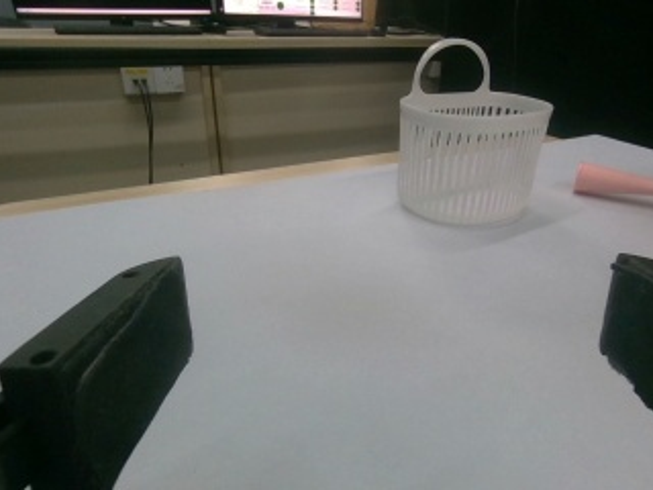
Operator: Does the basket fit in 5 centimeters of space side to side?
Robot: no
